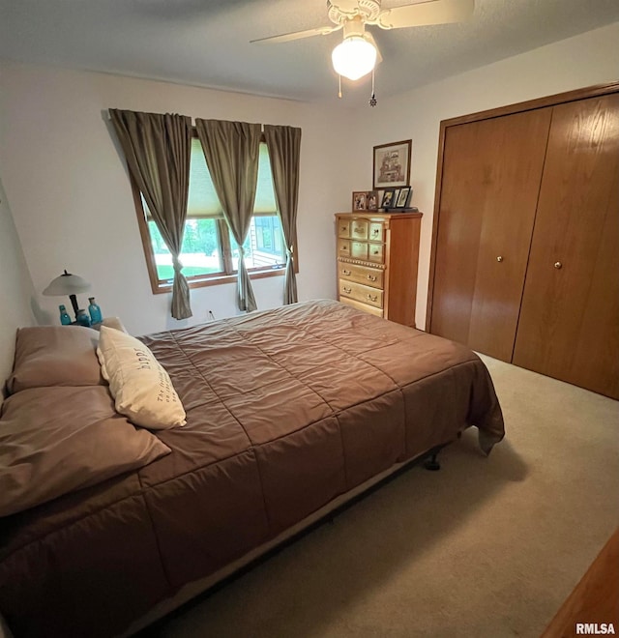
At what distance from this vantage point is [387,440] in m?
1.46

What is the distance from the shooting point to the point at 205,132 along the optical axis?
3074mm

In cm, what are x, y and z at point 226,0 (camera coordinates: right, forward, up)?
(-43, 171, 167)

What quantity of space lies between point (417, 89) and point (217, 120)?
1.97 m

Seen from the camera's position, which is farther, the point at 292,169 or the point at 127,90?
the point at 292,169

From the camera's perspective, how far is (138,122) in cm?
277

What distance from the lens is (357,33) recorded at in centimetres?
152

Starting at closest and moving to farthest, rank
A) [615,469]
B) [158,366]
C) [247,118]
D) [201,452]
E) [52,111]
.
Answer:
1. [201,452]
2. [158,366]
3. [615,469]
4. [52,111]
5. [247,118]

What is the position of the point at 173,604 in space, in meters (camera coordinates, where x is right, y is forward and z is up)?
(-0.47, 1.14, -1.00)

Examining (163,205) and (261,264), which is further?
(261,264)

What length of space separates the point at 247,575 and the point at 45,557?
836mm

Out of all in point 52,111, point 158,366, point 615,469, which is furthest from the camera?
point 52,111

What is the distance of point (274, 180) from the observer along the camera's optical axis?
11.6ft

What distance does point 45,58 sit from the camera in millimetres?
2324

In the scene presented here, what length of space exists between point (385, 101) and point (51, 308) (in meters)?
3.87

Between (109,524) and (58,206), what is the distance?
2.77 metres

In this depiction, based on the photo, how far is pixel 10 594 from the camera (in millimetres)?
800

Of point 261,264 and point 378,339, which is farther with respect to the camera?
point 261,264

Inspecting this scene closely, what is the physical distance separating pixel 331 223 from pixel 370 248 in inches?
36.5

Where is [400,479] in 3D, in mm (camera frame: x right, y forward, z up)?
(511, 1825, -901)

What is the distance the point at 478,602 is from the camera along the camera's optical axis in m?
1.25

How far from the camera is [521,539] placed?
1478 millimetres

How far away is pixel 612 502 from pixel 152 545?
2107 millimetres
